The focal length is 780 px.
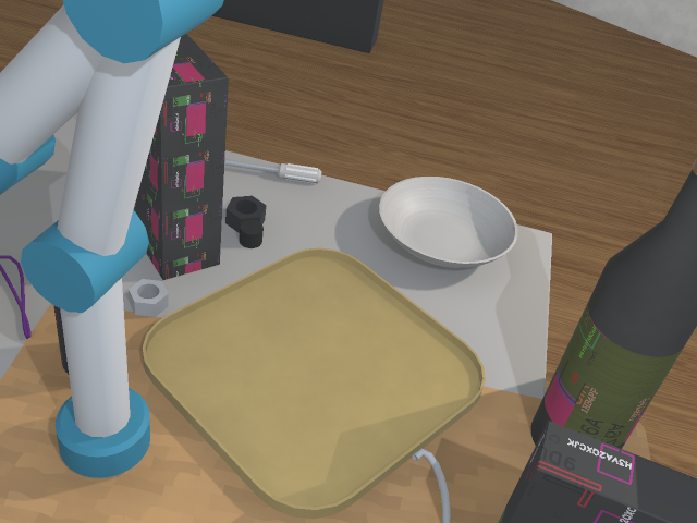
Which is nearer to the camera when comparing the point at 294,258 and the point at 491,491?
the point at 491,491

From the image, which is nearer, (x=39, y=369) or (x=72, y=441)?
(x=72, y=441)

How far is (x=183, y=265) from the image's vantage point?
0.771 m

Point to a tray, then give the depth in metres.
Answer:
[313,378], 0.697 metres

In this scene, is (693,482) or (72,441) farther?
(72,441)

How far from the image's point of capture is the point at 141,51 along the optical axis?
13.75 inches

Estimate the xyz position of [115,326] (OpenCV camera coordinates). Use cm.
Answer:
(-15.5, 4.3, 52.0)

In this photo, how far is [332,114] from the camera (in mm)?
2558

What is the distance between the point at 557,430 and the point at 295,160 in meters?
1.910

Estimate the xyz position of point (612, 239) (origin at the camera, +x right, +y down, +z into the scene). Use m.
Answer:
(0.762, -0.064, 2.250)

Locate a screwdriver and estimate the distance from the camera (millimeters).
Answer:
(283, 170), 917 millimeters

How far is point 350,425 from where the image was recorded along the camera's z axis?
66.3cm

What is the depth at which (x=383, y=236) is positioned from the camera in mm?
872

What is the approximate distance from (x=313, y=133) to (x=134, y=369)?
1.844 m

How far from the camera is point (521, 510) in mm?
482

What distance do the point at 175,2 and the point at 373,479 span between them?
40.6 centimetres

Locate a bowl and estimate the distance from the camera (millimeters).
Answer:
[448,221], 905 millimeters

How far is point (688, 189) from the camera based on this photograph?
512 mm

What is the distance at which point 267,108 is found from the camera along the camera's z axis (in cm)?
253.0

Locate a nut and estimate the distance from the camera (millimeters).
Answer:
(148, 291), 744 millimeters

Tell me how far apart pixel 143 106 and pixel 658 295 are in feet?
1.193
